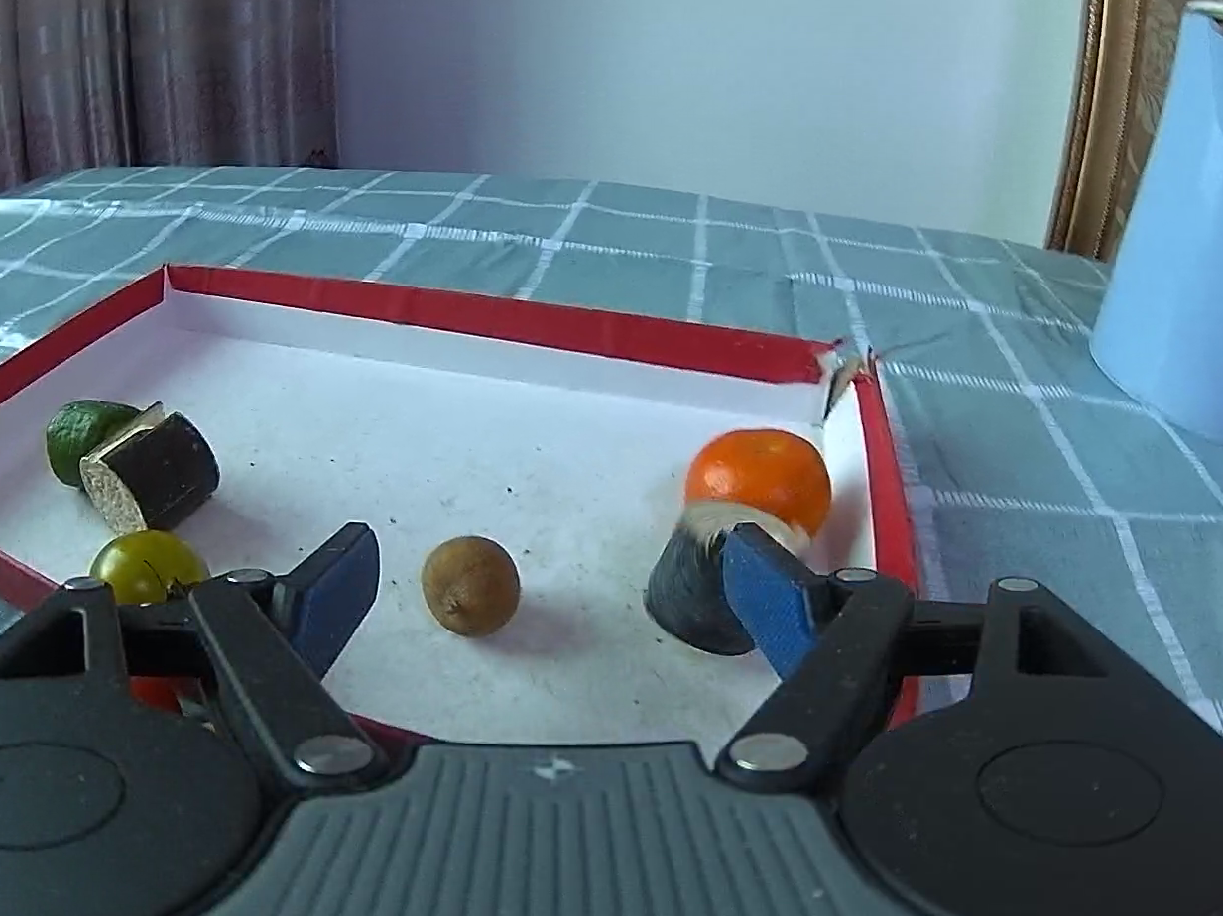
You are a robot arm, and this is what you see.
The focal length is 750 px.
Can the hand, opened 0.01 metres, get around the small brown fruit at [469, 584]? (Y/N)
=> N
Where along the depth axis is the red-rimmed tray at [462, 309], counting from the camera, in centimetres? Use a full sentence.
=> The camera sees the red-rimmed tray at [462, 309] at a depth of 30.3 centimetres.
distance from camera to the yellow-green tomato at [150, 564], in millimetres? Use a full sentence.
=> The yellow-green tomato at [150, 564] lies at roughly 161 millimetres from the camera.
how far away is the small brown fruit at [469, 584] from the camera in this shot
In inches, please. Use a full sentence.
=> The distance from the camera to the small brown fruit at [469, 584] is 7.1 inches.
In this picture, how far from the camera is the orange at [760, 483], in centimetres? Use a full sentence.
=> The orange at [760, 483] appears at a camera distance of 20.3 centimetres.
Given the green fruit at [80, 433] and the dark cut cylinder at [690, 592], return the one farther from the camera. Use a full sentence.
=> As for the green fruit at [80, 433] and the dark cut cylinder at [690, 592], the farther away is the green fruit.
